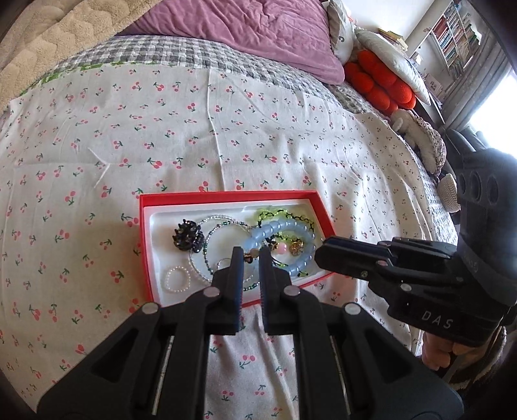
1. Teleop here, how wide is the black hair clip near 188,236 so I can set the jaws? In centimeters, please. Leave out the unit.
2.4
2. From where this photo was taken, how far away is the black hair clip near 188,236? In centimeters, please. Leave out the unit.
13.9
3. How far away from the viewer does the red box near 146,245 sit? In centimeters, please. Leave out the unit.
12.7
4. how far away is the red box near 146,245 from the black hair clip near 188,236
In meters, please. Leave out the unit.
0.032
